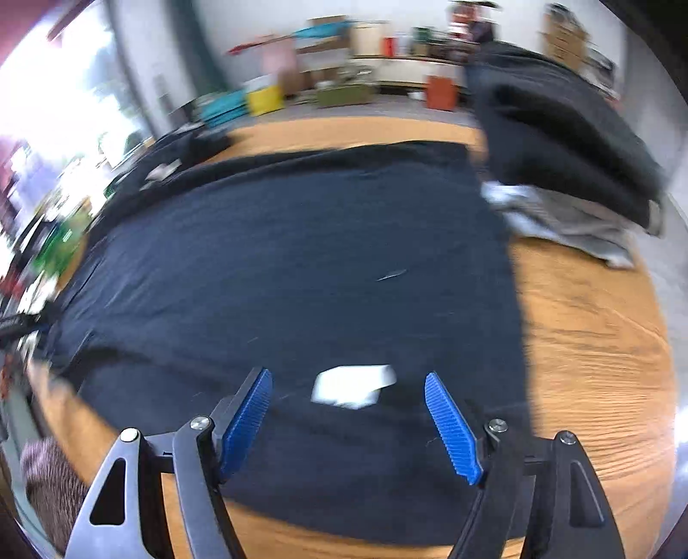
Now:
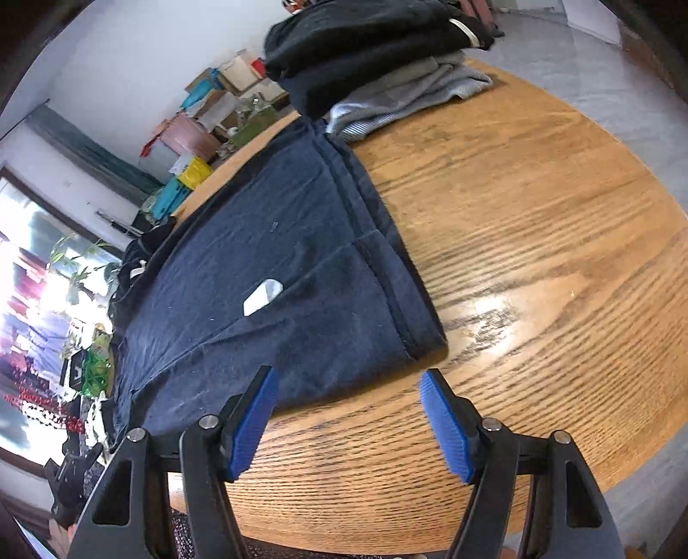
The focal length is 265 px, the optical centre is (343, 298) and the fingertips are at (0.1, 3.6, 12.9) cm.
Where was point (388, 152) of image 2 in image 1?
[540, 280]
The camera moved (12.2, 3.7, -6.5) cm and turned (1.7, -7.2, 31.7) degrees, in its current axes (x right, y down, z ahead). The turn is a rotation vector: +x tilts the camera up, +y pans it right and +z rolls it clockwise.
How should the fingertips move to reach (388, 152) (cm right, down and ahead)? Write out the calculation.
In image 1: (540, 280)
Lens distortion: too large to triangulate
Estimated depth ~ 23.5 cm
Right of the camera ~ 4.5 cm
Down from the camera ~ -14.8 cm
From the fingertips = (right, down, depth) - fingertips = (4.5, -14.8, 23.5) - (0.1, 3.6, 12.9) = (4.4, -18.4, 10.6) cm
Between the fingers? no
